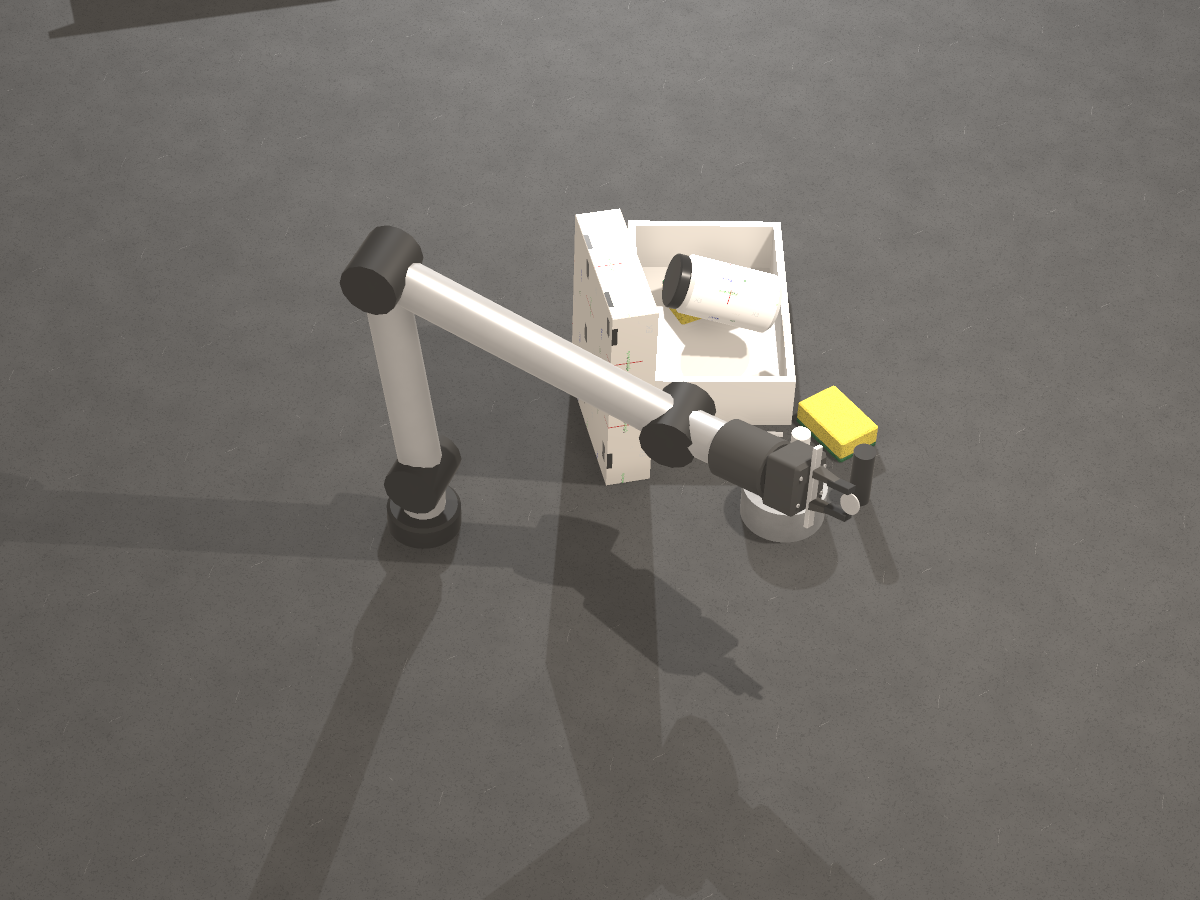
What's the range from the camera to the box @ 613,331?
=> Roughly 3.05 m.
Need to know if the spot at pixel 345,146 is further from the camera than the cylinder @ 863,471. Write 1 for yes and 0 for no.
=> 1
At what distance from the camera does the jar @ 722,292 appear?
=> The camera is 3.29 m from the jar @ 722,292.
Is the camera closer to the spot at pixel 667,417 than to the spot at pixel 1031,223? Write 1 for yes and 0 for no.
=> 1
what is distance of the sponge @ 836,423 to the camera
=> Its depth is about 3.27 m.
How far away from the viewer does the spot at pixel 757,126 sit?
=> 3.73 m.
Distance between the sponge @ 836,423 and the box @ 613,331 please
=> Around 0.37 m.
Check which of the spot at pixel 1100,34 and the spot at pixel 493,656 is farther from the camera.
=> The spot at pixel 1100,34 is further away.
